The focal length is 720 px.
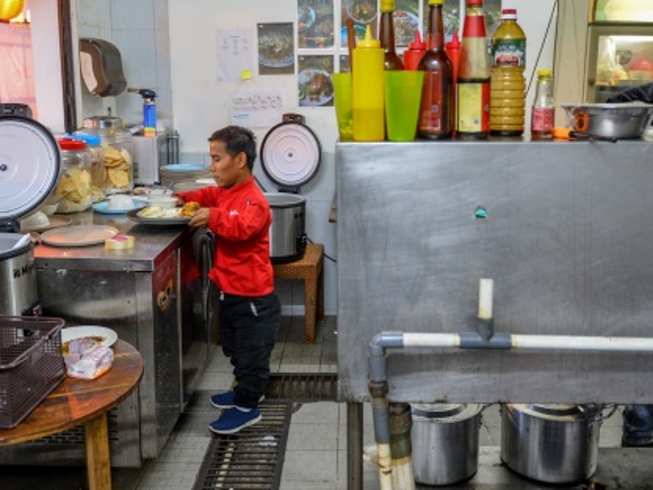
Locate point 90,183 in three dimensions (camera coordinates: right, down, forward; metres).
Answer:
(-1.24, -0.32, 3.79)

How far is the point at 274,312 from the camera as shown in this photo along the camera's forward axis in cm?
361

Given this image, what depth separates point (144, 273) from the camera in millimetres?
2868

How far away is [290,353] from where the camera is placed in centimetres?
453

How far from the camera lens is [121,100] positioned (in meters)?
4.94

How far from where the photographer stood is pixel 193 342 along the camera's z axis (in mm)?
3716

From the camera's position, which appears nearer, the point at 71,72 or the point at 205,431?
the point at 205,431

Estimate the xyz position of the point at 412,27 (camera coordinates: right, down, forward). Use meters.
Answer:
(0.57, -1.43, 4.71)

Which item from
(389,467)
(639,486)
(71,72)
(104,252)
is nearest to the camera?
(389,467)

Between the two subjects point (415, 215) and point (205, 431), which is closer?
point (415, 215)

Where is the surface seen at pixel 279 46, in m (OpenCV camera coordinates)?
(-0.32, -1.34, 4.83)

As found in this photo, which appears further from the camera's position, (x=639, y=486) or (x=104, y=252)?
(x=104, y=252)

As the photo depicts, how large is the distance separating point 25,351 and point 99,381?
0.91ft

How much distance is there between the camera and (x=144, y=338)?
295 cm

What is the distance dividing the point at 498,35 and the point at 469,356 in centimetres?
75

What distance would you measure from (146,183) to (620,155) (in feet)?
11.1

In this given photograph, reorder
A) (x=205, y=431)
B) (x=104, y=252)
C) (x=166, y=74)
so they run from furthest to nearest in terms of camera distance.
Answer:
1. (x=166, y=74)
2. (x=205, y=431)
3. (x=104, y=252)

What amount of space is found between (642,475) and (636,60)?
2590 millimetres

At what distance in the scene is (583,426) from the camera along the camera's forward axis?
2221 millimetres

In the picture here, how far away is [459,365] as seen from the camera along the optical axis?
166 centimetres

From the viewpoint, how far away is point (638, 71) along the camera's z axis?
160 inches

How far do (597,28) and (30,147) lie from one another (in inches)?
118

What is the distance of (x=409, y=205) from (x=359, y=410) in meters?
0.49
